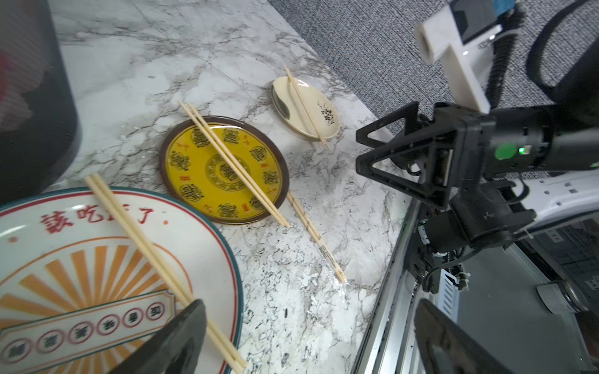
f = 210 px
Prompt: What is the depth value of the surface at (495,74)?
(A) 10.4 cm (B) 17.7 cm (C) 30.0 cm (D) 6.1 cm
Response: B

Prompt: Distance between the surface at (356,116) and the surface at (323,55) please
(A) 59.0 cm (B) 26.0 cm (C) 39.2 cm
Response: B

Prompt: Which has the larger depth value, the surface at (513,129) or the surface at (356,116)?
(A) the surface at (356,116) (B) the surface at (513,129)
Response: A

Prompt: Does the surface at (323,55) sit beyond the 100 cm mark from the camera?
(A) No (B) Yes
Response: A

